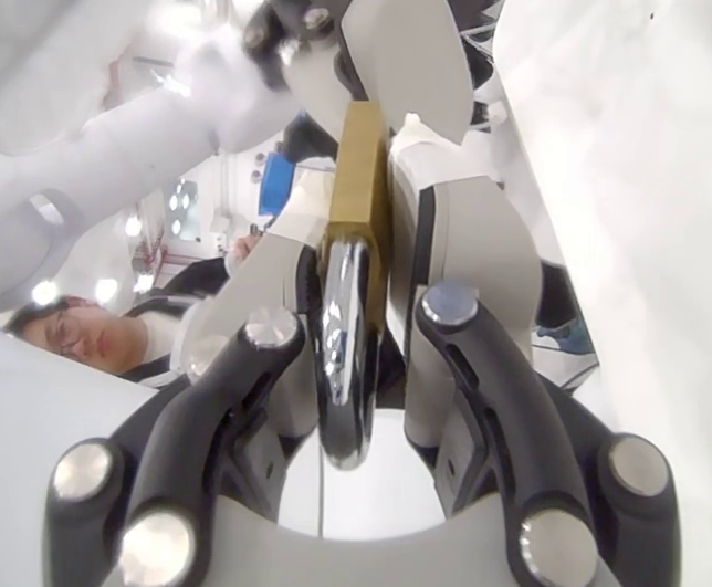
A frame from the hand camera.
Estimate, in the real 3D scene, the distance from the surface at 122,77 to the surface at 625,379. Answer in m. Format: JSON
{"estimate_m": 5.593}

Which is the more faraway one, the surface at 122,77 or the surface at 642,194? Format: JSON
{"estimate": "surface at 122,77"}

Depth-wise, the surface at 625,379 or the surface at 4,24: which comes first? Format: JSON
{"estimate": "surface at 625,379"}

